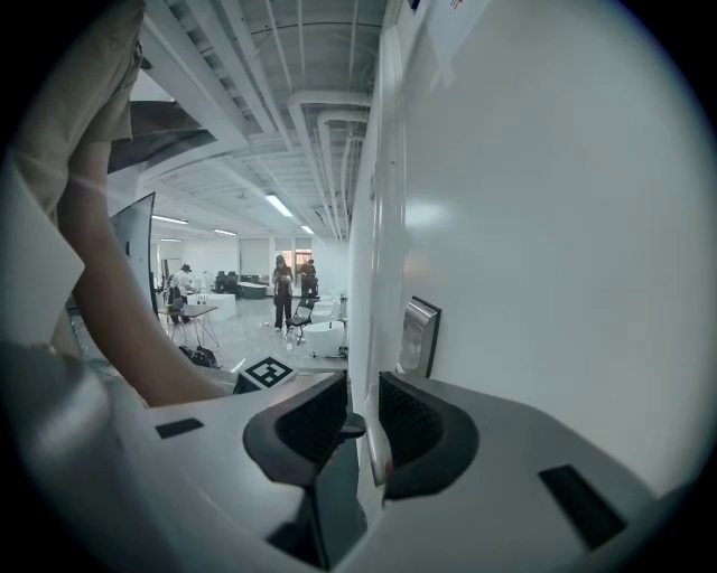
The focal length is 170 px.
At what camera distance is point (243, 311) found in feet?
13.50

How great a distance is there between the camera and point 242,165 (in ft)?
5.53

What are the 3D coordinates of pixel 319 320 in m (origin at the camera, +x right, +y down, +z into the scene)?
(-0.833, 0.596, 3.316)

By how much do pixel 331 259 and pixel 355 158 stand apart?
115.03 inches

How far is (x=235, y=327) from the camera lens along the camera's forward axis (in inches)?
126.76

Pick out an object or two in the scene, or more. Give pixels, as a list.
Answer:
- pale strip [376, 442]
- forearm [111, 301]

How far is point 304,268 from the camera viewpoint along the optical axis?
4.07 metres

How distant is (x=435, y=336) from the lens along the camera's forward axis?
164mm

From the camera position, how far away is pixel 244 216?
10.419 feet

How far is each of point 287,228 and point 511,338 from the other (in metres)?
4.24

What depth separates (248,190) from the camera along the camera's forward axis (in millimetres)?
2261

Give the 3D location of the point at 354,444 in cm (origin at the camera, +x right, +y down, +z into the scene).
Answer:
(-4.8, 110.2, 96.4)

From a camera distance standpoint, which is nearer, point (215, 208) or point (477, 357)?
point (477, 357)

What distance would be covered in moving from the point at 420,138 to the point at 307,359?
2.83m

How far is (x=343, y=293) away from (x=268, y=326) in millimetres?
2024

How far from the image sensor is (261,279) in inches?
161.34

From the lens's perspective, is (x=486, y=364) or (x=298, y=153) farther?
(x=298, y=153)

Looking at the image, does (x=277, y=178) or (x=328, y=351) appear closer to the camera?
(x=277, y=178)
